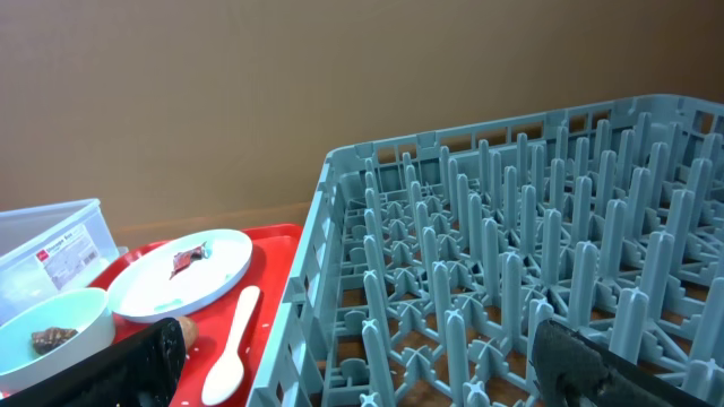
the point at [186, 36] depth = 55cm.
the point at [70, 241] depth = 48cm.
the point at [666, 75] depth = 53cm.
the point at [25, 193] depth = 69cm.
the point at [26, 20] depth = 56cm.
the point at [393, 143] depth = 55cm.
